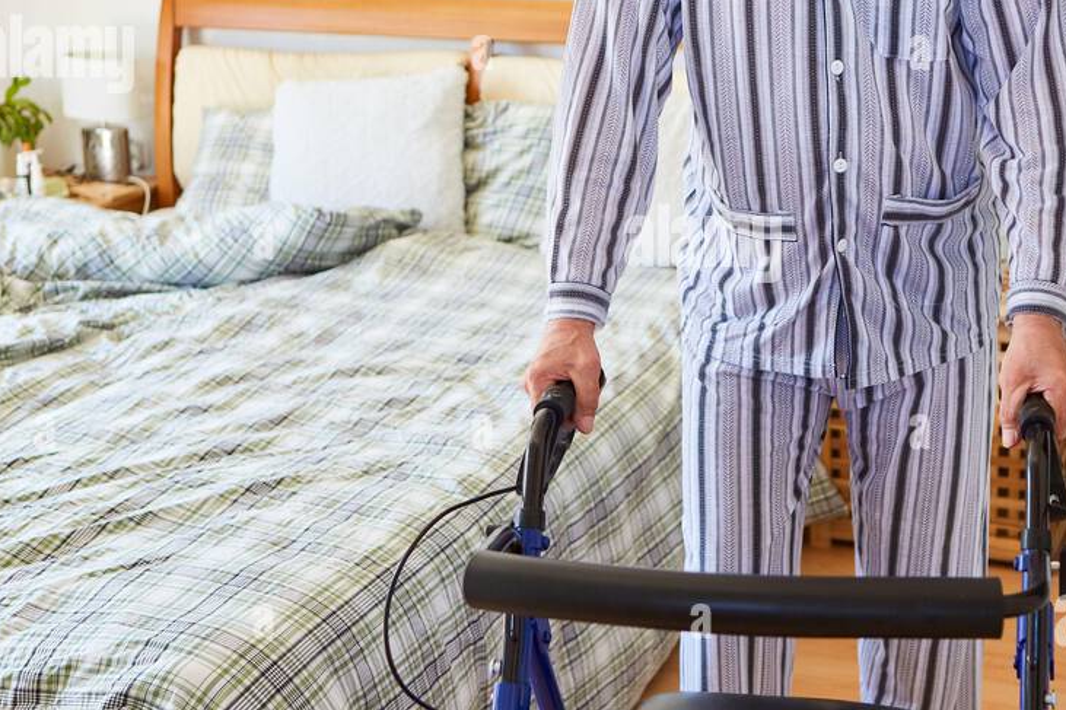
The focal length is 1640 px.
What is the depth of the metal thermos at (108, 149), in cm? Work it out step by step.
Edges: (106, 123), (106, 183)
Real span across the line of sight ≈ 15.4 cm
Apparent span = 183 − 123 = 60 px
Distance = focal length × real span ÷ apparent span = 1640 × 15.4 ÷ 60 = 420.9 cm
